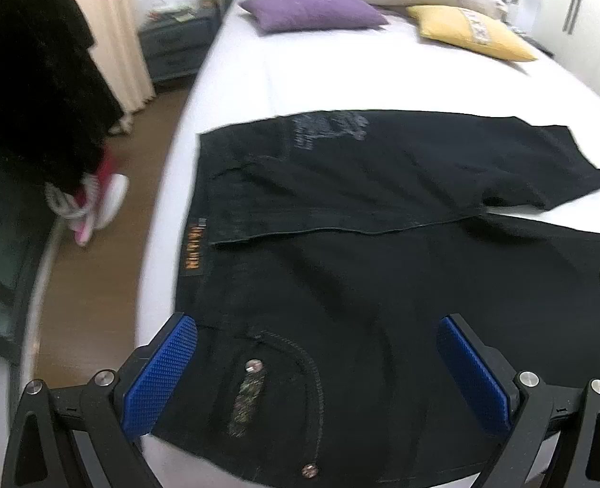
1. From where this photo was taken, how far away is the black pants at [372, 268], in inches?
I'd estimate 11.1 in.
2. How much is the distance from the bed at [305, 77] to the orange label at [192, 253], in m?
I get 0.439 m.
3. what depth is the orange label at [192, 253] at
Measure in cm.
Somewhere near 30.4 cm.
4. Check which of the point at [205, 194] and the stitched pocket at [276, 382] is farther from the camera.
the point at [205, 194]
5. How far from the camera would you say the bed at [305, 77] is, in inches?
Estimated at 21.1 in.
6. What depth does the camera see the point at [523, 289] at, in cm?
It's roughly 27.0 cm from the lens.
